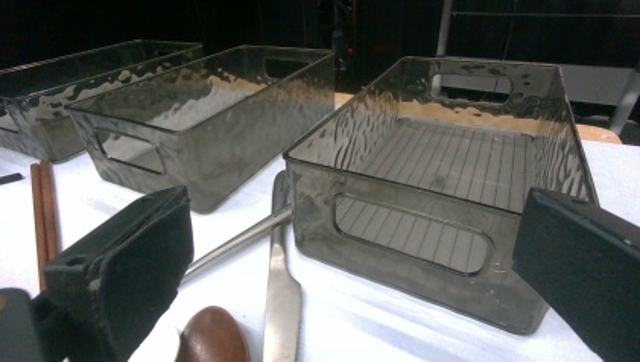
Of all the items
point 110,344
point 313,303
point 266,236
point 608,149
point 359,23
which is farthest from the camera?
point 359,23

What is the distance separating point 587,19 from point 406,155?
1687 mm

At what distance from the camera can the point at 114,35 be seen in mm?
1340

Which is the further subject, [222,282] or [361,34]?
[361,34]

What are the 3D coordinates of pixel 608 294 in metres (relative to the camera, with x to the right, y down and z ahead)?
(0.055, 0.022, 0.063)

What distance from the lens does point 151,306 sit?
7.3 centimetres

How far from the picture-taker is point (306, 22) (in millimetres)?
1529

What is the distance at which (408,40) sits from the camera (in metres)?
1.684

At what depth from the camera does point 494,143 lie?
1.149ft

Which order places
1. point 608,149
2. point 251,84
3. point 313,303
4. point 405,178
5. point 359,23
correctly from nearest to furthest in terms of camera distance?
point 313,303
point 405,178
point 608,149
point 251,84
point 359,23

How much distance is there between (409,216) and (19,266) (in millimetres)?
291

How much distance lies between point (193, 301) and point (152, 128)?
0.422ft

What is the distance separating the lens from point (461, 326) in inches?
7.17

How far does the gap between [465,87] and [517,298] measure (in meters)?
1.659

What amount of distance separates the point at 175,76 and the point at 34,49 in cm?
108.8

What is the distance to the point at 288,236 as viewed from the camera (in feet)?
0.812

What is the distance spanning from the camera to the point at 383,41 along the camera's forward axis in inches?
70.62

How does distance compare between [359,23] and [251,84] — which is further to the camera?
[359,23]

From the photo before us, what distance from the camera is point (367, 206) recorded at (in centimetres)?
27.2

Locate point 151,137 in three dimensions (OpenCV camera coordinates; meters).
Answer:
(-0.128, -0.033, 0.250)

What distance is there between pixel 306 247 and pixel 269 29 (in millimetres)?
1613

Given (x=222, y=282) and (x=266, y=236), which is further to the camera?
(x=266, y=236)

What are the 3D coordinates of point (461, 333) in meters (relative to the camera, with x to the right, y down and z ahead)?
(0.077, 0.083, 0.178)
